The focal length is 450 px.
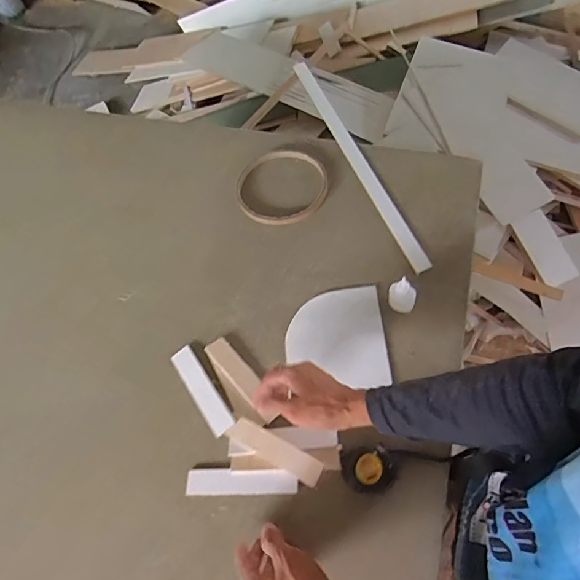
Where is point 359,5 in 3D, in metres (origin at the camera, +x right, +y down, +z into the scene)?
(0.280, -1.146, 1.737)

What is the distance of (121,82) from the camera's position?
2124 mm

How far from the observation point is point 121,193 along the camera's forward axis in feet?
2.707

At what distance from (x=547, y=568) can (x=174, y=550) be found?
457mm

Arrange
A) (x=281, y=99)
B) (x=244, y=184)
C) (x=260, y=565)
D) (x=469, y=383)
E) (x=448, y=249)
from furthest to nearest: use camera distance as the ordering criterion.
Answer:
(x=281, y=99) → (x=244, y=184) → (x=448, y=249) → (x=260, y=565) → (x=469, y=383)

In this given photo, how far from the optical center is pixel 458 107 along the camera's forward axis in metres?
1.273

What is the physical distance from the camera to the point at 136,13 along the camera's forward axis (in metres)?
2.347

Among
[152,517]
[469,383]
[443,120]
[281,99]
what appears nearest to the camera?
[469,383]

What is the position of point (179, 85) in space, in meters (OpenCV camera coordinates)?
(-0.468, -0.881, 1.943)

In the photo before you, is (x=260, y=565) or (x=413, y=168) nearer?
(x=260, y=565)

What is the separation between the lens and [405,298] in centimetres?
65.3

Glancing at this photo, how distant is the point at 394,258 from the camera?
28.75 inches

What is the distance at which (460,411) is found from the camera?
1.507 ft

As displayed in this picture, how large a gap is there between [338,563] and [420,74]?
4.480 ft

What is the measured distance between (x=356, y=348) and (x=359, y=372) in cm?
3.6

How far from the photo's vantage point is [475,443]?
1.553 ft

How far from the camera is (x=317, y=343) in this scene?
27.13 inches

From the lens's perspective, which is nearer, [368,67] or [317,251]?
[317,251]

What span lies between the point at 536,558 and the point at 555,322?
1.091 metres

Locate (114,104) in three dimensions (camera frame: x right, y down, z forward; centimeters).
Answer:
(-79.2, -85.1, 210.5)

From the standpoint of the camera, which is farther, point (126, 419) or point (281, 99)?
point (281, 99)

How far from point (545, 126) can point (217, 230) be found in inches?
41.50

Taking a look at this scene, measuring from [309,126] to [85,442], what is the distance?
45.83 inches
